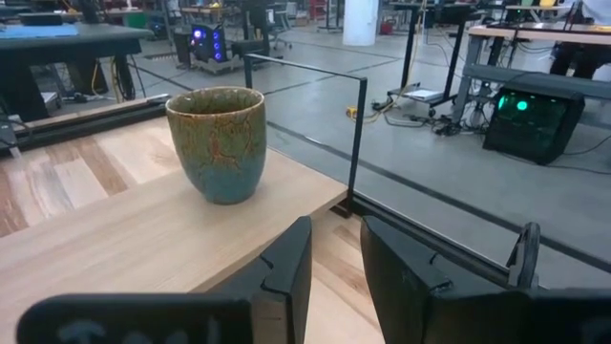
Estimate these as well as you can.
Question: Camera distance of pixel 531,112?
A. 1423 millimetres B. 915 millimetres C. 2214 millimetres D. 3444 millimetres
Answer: C.

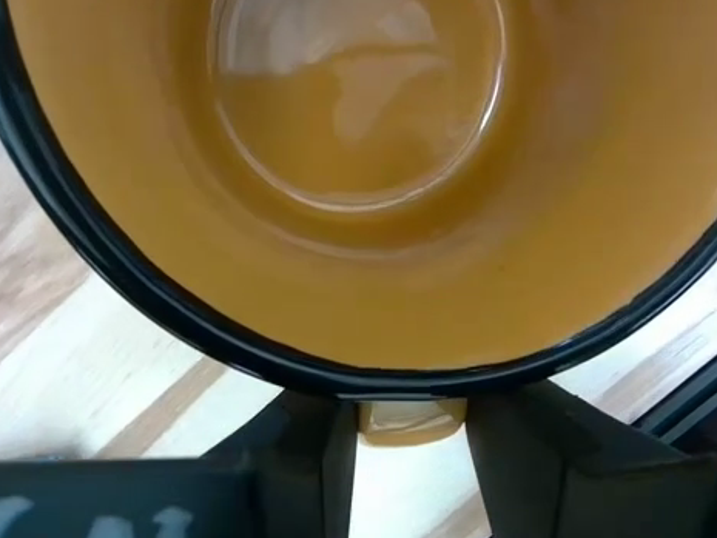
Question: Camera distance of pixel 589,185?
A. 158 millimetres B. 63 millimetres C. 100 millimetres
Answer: C.

